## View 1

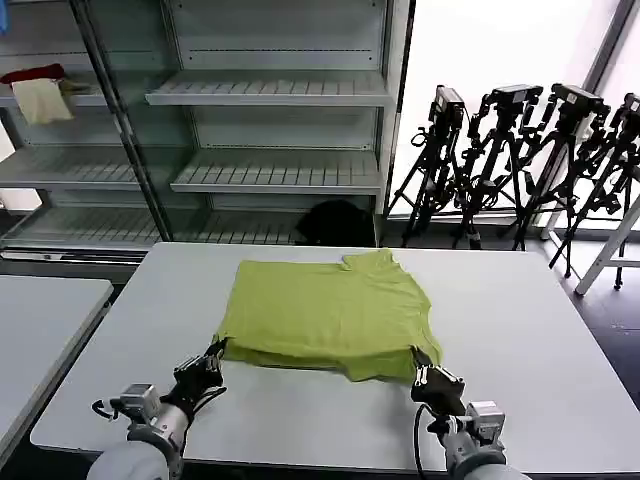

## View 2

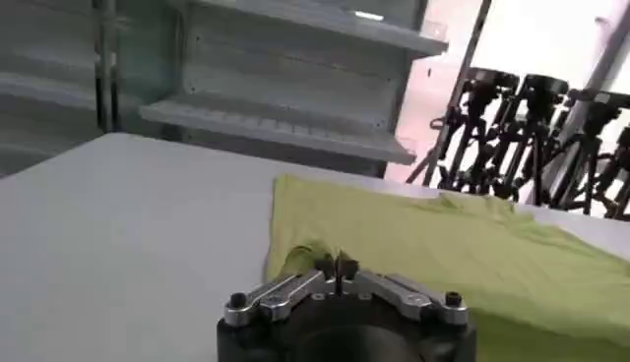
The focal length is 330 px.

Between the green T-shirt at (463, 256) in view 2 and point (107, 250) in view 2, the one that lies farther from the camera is the green T-shirt at (463, 256) in view 2.
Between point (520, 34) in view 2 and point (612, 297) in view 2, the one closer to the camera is point (612, 297) in view 2.
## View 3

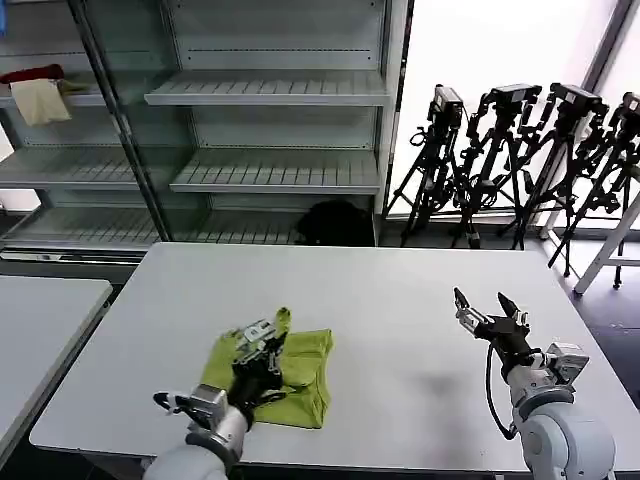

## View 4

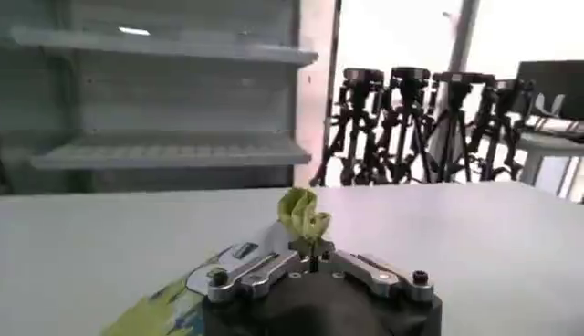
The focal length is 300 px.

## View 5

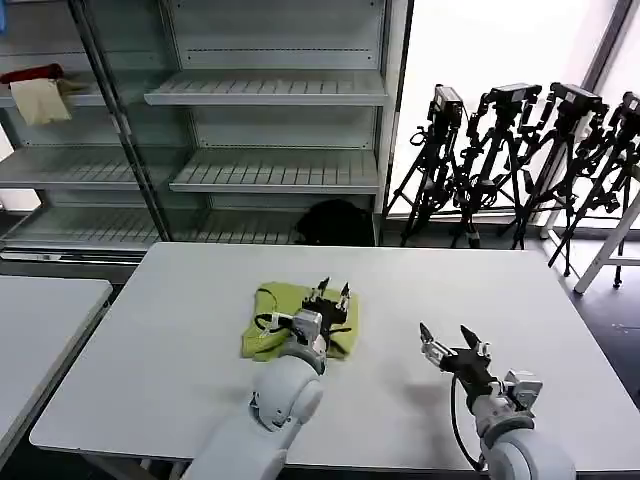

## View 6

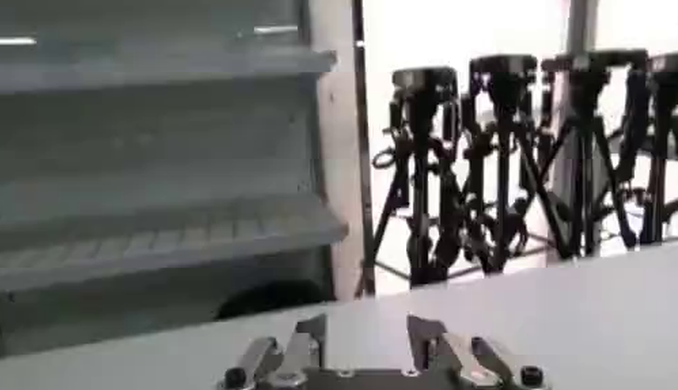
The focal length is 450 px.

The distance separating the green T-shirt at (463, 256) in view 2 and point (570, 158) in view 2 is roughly 139.2 cm.
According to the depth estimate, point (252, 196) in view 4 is 58.9 cm from the camera.
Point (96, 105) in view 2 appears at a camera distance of 89.2 cm.
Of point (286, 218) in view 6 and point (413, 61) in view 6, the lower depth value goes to point (286, 218) in view 6.
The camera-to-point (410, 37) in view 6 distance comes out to 154.1 cm.
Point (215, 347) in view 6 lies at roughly 42.5 cm from the camera.
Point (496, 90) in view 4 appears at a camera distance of 149.9 cm.
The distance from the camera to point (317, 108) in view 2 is 138.8 cm.
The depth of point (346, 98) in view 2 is 137.8 cm.
